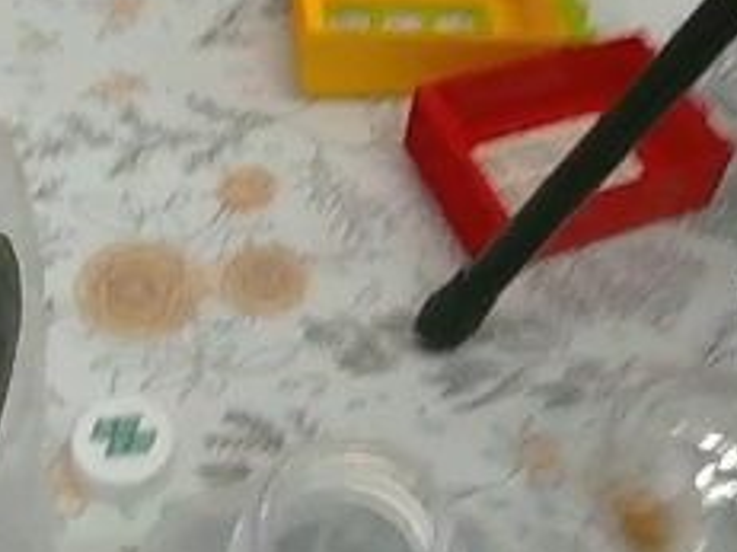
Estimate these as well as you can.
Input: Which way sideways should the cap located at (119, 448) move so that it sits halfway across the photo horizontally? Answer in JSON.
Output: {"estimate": "right"}
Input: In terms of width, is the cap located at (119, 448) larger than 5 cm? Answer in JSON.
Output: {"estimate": false}
